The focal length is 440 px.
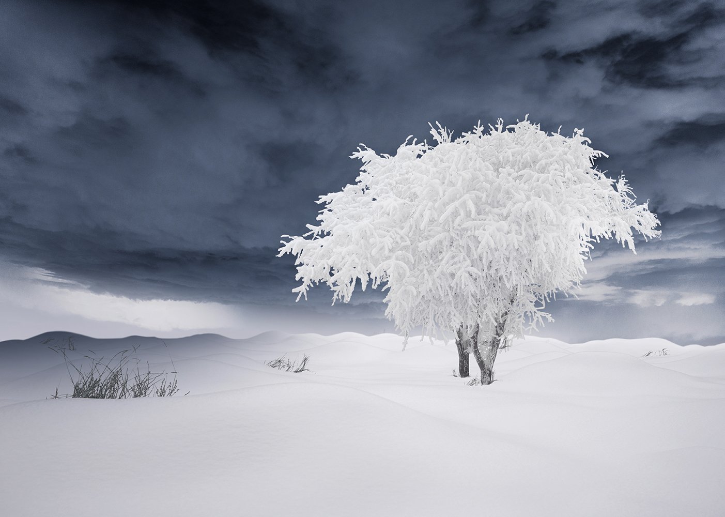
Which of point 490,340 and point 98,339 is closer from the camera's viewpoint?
point 490,340

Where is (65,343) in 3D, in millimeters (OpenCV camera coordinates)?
(-12596, 3604, 18609)

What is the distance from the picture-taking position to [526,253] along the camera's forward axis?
10.8 m

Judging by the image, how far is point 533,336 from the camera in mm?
33688

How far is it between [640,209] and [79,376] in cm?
1635

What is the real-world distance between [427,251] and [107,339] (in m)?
17.8

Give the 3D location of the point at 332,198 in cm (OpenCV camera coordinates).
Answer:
(-94, -187, 1377)

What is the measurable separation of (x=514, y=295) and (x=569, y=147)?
14.8 ft

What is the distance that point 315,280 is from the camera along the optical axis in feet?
43.9

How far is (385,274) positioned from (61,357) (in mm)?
13455

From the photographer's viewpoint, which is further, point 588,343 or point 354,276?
point 588,343

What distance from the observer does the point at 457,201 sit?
10.6 metres

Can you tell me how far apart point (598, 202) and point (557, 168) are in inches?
66.9

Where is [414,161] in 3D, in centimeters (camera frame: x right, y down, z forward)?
(143, -266, 1205)

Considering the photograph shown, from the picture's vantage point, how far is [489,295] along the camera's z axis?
11.6m

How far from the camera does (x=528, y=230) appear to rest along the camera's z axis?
1063 centimetres

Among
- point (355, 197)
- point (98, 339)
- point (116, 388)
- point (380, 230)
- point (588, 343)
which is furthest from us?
point (588, 343)

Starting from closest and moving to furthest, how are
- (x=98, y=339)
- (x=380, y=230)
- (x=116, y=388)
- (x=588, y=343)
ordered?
1. (x=116, y=388)
2. (x=380, y=230)
3. (x=98, y=339)
4. (x=588, y=343)

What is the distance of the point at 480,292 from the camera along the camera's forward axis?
11.7 meters

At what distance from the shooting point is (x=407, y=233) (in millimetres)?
12055

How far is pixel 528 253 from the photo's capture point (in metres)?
11.2

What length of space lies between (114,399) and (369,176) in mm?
10155

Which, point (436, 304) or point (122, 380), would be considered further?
point (436, 304)
